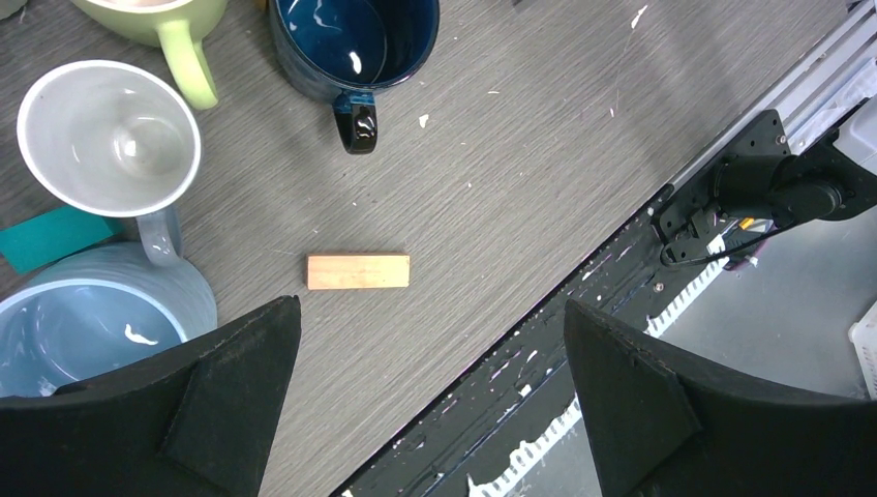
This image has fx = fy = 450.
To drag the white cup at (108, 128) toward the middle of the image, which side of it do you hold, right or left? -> right
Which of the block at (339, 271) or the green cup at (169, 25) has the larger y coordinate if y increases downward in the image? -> the block
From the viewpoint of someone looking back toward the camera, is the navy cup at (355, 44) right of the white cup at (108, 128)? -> no
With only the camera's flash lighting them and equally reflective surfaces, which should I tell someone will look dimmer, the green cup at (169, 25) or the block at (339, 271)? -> the block
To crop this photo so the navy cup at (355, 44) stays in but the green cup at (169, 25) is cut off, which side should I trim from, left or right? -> left
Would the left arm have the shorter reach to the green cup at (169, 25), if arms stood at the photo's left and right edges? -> yes
